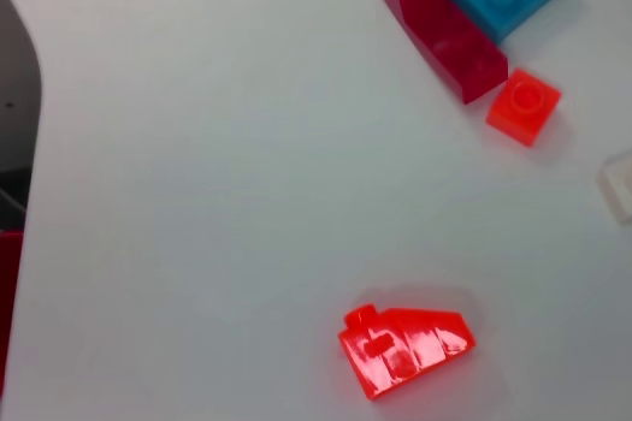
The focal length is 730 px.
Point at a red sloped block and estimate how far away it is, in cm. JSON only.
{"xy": [403, 349], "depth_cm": 19.4}
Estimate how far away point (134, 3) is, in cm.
22.7
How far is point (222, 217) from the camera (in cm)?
21.2
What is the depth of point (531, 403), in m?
0.199
